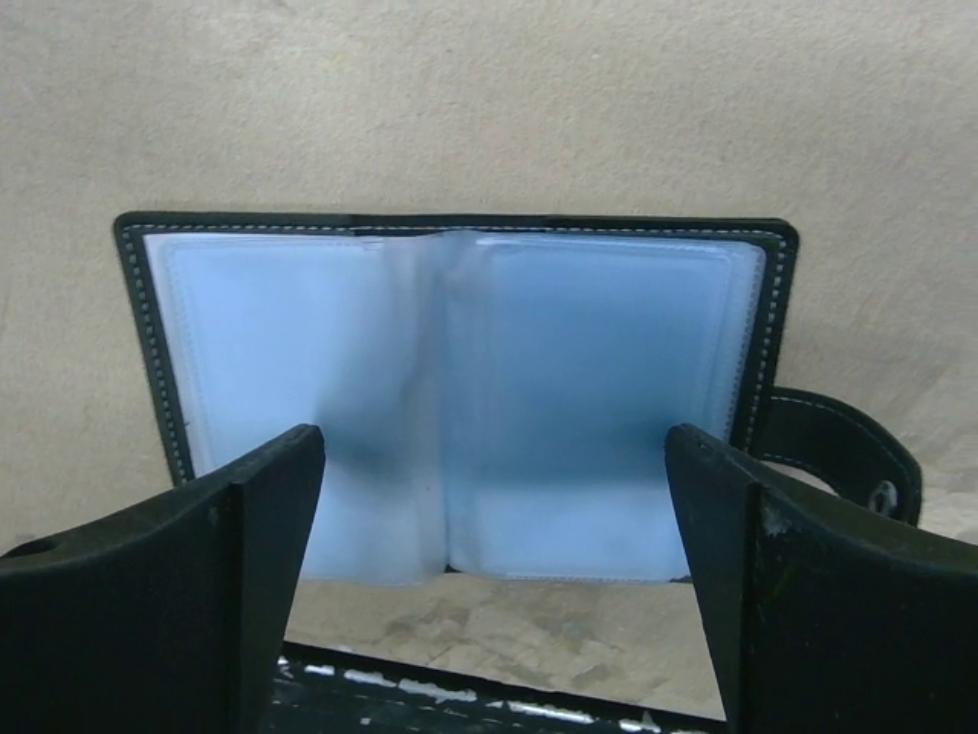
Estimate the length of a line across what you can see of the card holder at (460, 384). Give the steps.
Physical span ≈ 18.0 cm
Edges: (153, 396), (842, 403)
Span in pixels = √((842 − 153)² + (403 − 396)²) = 689 px
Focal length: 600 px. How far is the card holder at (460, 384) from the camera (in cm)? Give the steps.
Distance = focal length × physical span ÷ span in pixels = 600 × 18.0 ÷ 689 = 15.7 cm
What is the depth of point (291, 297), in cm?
14.2
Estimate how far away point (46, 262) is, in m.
0.150
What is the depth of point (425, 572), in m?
0.172
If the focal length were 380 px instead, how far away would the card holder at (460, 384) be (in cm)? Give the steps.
Distance = focal length × physical span ÷ span in pixels = 380 × 18.0 ÷ 689 = 9.9 cm
